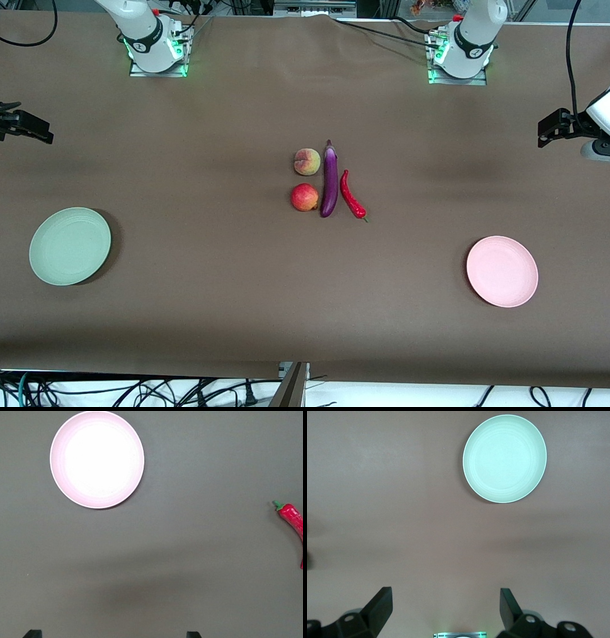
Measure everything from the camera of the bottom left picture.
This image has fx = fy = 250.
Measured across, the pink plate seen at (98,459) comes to 19.8 cm.
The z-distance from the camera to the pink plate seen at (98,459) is 52.4 cm.
